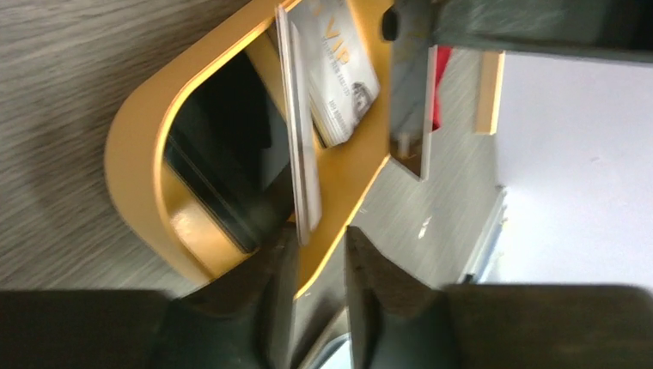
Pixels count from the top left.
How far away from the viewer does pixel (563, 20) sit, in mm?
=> That's 123 mm.
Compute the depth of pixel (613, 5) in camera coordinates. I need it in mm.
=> Roughly 122 mm.
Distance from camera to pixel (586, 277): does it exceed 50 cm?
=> Yes.
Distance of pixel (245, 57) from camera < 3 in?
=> No.
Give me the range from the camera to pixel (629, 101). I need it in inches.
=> It's 19 in away.
